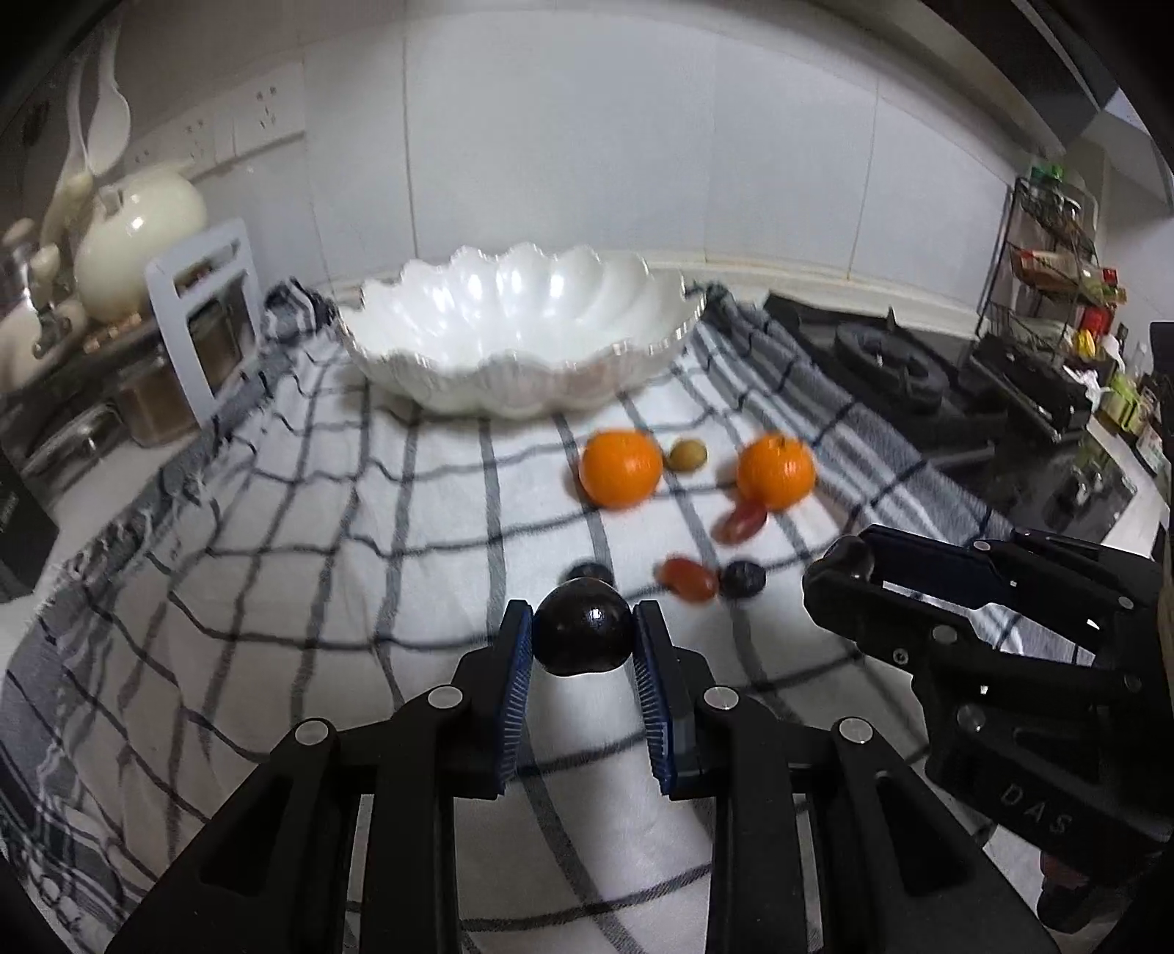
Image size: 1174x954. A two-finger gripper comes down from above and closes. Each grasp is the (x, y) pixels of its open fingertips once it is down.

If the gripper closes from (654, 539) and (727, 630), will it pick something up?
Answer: Yes

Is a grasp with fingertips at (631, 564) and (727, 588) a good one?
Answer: No

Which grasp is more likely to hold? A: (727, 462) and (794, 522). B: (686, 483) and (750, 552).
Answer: A

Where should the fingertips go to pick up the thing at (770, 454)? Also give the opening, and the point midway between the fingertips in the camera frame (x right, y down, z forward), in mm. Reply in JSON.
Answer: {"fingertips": [[717, 454], [820, 526]], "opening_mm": 78, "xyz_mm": [108, -6, 248]}

